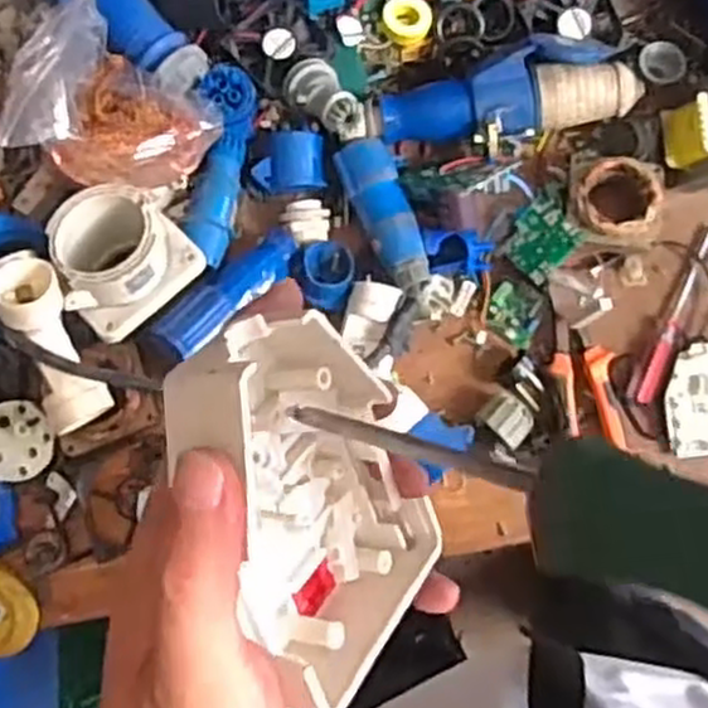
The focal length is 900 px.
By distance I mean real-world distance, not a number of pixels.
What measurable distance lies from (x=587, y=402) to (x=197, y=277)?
0.35 meters

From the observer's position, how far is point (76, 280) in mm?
696

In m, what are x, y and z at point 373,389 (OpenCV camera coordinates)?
(0.005, 0.009, 0.263)

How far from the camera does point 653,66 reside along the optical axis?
829 mm

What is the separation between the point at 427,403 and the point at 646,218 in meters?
0.25

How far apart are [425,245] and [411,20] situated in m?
0.23

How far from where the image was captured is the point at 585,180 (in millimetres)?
785

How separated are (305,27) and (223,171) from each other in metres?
0.16

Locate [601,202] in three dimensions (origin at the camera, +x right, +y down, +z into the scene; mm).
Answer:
(229, -144, 827)

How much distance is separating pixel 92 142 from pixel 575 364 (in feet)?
1.47

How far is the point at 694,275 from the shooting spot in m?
0.82

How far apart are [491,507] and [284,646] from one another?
0.56 meters

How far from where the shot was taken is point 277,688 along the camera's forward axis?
23.5 centimetres

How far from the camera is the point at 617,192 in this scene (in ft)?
2.69

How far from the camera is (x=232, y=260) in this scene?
2.597ft

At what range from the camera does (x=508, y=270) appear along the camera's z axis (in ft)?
2.70

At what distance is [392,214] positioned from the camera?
769 millimetres

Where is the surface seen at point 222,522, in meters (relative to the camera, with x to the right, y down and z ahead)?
(-0.030, 0.036, 0.212)
